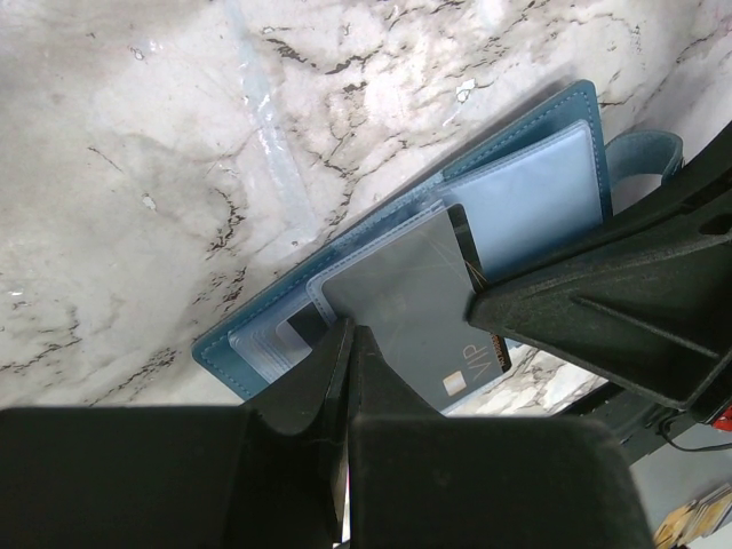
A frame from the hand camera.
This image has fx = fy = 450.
Query: Could you figure out which of point (613, 351) and point (158, 146) is farther away?
Result: Point (613, 351) is more distant.
Query: What depth does the camera see point (605, 144) at?
Result: About 17.8 cm from the camera.
Query: Does point (321, 39) appear deeper in the image than point (607, 102)?
Result: No.
Query: Camera distance of point (193, 358)?
Result: 14.7 cm.
Query: Along the viewing direction, how far away is point (366, 208)?
Result: About 14.6 cm.
Query: Find the distance between point (613, 351) and point (366, 208).
Result: I'd say 10.4 cm.
